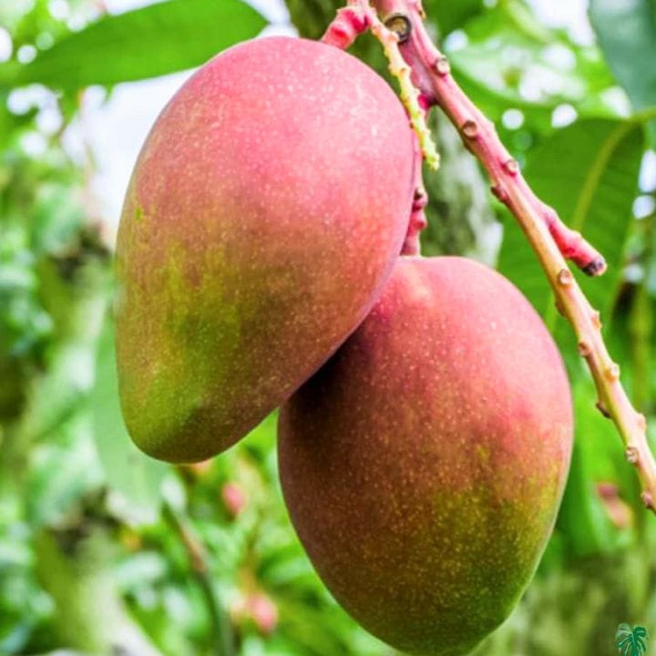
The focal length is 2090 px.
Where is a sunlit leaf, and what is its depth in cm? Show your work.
Position in the image: (580, 201)
Endpoints: (540, 312), (611, 119)
Size in pixels = √((611 − 540)² + (312 − 119)²) = 206 px
Physical size ≈ 7.7 cm
Depth = focal length × physical size ÷ size in pixels = 2090 × 7.7 ÷ 206 = 78.1 cm
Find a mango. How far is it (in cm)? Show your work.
Position in the image: (254, 238)
Endpoints: (159, 456), (334, 48)
Size in pixels = √((334 − 159)² + (456 − 48)²) = 444 px
Physical size ≈ 12.0 cm
Depth = focal length × physical size ÷ size in pixels = 2090 × 12.0 ÷ 444 = 56.5 cm
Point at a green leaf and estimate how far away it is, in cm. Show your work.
Position in the image: (118, 444)
Endpoints: (107, 320), (142, 520)
Size in pixels = √((142 − 107)² + (520 − 320)²) = 203 px
Physical size ≈ 8.2 cm
Depth = focal length × physical size ÷ size in pixels = 2090 × 8.2 ÷ 203 = 84.4 cm
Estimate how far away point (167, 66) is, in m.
0.820
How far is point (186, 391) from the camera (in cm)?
56.6
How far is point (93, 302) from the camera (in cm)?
104.6
